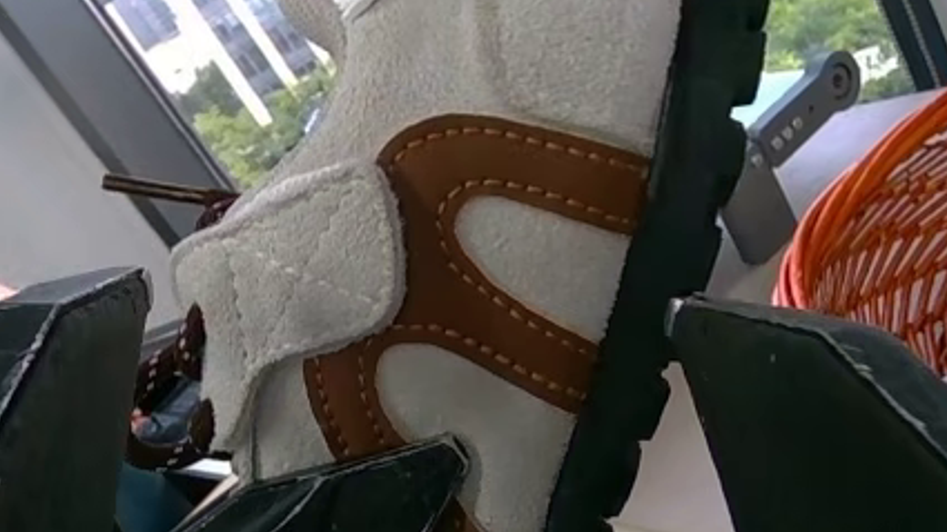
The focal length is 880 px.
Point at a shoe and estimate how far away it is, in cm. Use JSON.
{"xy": [462, 263], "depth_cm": 11.8}
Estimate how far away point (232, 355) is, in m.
0.127
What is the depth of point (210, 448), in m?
0.132
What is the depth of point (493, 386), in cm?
11.8
